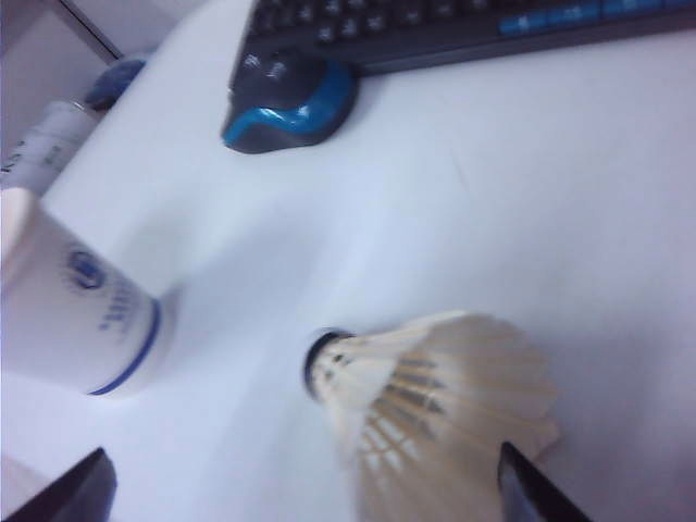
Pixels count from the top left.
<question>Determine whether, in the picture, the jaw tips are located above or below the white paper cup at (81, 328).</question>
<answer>below</answer>
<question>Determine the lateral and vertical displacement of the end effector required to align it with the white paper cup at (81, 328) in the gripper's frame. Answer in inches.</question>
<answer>left 4.3 / down 2.1</answer>
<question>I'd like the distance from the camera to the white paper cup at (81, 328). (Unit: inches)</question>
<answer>8.3</answer>
